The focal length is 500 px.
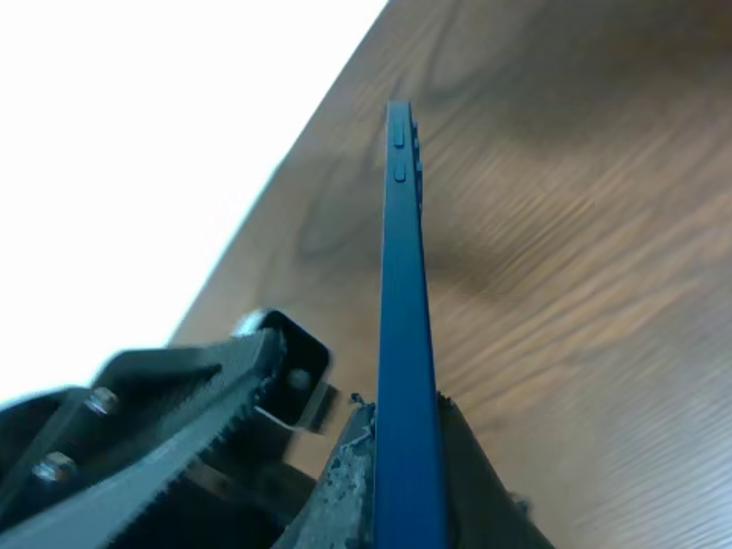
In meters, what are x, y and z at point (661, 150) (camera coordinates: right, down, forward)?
(0.188, -0.079, 0.301)

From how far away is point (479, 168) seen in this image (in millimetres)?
386

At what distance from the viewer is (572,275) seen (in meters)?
0.34

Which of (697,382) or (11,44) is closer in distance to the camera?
(697,382)

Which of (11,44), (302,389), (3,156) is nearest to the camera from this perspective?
(302,389)

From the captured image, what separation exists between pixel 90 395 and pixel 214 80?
13.55 inches

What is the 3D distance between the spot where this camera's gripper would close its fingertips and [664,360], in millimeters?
273

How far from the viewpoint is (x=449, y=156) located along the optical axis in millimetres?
405

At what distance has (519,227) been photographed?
0.36m

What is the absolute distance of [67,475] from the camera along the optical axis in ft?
0.43

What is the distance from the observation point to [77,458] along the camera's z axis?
0.451ft

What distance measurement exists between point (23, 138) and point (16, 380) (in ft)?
1.15

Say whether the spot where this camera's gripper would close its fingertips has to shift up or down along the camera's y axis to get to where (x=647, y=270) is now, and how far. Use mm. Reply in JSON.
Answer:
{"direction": "up", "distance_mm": 37}

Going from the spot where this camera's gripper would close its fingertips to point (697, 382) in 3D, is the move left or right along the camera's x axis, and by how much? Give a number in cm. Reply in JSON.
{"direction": "right", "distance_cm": 19.5}

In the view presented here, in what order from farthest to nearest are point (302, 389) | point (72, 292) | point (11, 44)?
1. point (72, 292)
2. point (11, 44)
3. point (302, 389)

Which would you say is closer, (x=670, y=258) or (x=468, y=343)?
(x=670, y=258)

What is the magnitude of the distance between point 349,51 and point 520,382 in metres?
0.34

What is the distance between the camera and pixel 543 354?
0.35m

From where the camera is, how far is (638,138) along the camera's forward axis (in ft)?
1.02

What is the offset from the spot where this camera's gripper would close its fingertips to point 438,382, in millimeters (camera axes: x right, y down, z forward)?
(55, 54, 312)

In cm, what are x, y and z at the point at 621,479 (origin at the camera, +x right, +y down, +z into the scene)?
(16.8, 13.4, 31.3)

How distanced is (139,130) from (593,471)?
44.2cm

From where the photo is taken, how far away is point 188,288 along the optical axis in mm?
630

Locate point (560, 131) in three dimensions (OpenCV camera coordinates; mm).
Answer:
(139, -102, 344)

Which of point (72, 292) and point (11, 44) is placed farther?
point (72, 292)

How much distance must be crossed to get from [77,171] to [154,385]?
35.6 cm

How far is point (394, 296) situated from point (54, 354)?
2.091 ft
